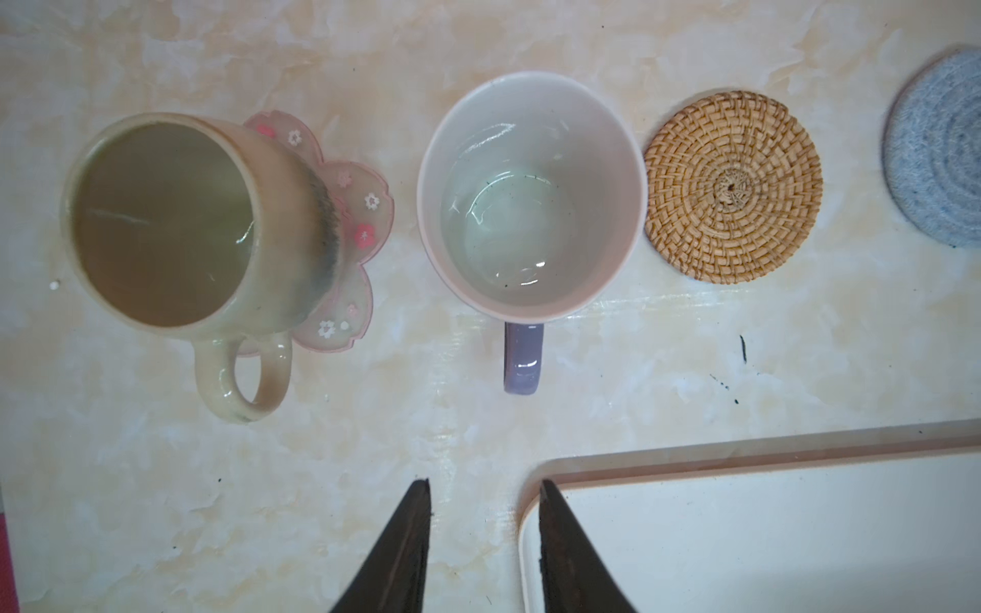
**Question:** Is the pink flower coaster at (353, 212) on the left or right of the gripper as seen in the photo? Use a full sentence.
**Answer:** The side of the gripper that the pink flower coaster at (353, 212) is on is the left.

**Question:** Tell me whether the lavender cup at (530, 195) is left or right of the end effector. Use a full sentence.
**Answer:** The lavender cup at (530, 195) lies to the gripper's right.

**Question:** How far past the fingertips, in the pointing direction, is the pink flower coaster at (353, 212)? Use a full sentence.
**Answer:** Measured along the approach axis, the fingertips are short of the pink flower coaster at (353, 212) by 0.168 metres.

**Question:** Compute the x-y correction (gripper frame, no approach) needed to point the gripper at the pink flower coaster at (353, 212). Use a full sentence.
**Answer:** The sideways and vertical offset from the gripper's axis to the pink flower coaster at (353, 212) is 0.083 metres left and 0.034 metres up.

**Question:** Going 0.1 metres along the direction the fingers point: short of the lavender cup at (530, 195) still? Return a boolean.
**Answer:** true

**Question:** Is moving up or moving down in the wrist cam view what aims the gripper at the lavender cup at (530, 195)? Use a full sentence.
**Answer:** To point right at the lavender cup at (530, 195), the image-frame shift for the gripper is up.

